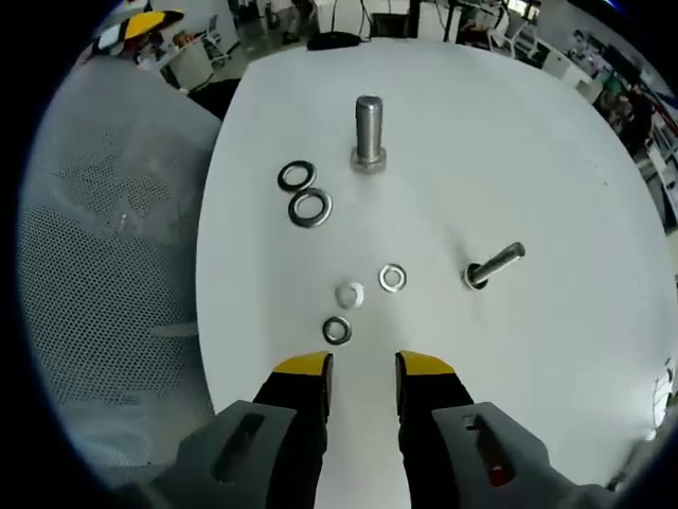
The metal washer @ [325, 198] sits 7 in from the camera.
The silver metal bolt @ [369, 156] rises 3 in from the table.
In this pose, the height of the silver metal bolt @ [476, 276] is 2 in.
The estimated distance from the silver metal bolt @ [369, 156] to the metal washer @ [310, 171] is 2 in.
